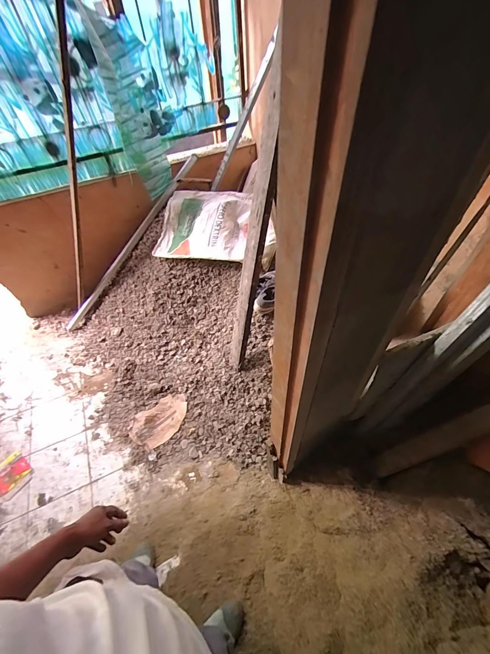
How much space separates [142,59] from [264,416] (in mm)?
1825

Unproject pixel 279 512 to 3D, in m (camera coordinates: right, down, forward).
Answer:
(0.143, 0.776, 1.171)

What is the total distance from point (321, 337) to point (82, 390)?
174.8 cm

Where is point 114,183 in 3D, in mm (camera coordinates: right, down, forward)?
(-836, -918, 1783)

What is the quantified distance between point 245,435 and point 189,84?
188.9 centimetres

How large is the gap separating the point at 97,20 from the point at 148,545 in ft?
7.58

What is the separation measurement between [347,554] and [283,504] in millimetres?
326

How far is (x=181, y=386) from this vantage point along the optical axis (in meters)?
1.60

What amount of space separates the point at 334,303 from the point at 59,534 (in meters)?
0.65

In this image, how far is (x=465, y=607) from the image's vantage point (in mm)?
686

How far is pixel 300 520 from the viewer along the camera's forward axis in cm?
109.0

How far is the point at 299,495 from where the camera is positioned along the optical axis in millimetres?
1110

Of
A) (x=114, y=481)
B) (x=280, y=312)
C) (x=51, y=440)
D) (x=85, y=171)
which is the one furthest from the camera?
(x=85, y=171)

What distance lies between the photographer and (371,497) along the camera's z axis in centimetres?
89.7

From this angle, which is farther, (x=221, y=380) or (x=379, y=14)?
(x=221, y=380)

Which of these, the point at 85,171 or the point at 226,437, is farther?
the point at 85,171

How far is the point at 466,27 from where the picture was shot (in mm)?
217

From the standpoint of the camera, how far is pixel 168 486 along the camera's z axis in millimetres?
1370

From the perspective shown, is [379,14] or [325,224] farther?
[325,224]

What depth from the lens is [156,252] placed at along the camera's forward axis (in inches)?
68.09

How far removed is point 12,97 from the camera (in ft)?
4.79

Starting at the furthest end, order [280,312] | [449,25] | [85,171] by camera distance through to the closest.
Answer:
[85,171] > [280,312] > [449,25]

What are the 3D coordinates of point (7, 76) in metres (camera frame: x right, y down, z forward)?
(-1.150, -1.210, 1.351)
